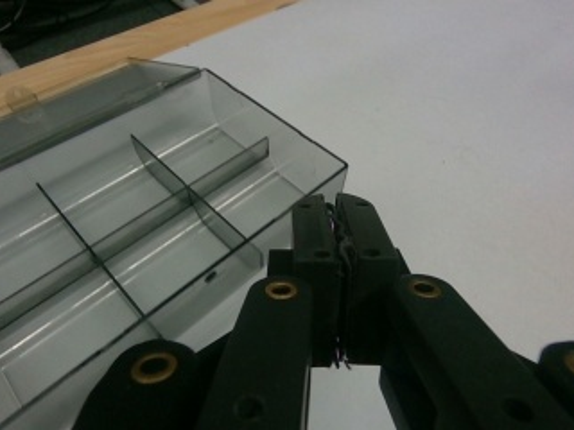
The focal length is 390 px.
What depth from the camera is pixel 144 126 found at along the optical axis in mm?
251

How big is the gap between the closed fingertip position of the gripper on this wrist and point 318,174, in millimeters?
116

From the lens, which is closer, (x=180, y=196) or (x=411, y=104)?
(x=180, y=196)

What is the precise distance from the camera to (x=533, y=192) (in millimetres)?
254

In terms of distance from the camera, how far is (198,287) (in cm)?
16.6

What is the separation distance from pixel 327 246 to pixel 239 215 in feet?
0.517

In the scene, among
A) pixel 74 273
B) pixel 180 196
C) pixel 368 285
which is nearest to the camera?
pixel 368 285

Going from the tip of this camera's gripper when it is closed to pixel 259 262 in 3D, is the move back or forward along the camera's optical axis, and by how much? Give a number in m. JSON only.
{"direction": "forward", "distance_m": 0.089}

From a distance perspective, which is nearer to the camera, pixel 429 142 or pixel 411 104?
pixel 429 142

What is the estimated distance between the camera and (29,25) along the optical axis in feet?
5.122

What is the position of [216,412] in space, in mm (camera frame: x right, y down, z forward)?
(-9, 24, 48)

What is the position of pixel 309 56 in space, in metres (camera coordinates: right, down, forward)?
(0.020, -0.141, 0.346)

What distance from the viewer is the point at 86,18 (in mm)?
1621

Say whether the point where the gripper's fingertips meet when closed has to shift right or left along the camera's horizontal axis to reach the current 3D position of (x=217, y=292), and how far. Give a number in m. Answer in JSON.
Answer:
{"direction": "left", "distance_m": 0.045}

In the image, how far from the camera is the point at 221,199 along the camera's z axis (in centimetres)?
24.0

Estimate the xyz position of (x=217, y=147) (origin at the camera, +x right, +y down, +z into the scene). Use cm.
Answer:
(-4.7, -4.6, 26.8)

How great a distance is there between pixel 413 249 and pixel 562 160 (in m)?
0.145

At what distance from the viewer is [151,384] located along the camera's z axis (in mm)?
55

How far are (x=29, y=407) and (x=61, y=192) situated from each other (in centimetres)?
13.9

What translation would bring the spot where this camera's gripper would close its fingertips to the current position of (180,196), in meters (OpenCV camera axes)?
(-0.071, -0.018, 0.106)

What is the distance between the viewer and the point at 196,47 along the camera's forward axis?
351 mm

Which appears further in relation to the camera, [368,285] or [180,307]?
[180,307]

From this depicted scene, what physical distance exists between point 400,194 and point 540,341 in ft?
0.363

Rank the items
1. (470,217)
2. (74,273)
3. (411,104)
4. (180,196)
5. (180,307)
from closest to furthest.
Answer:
(180,307), (74,273), (180,196), (470,217), (411,104)

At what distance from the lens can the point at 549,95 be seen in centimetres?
31.9

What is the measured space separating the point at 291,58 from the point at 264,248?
218mm
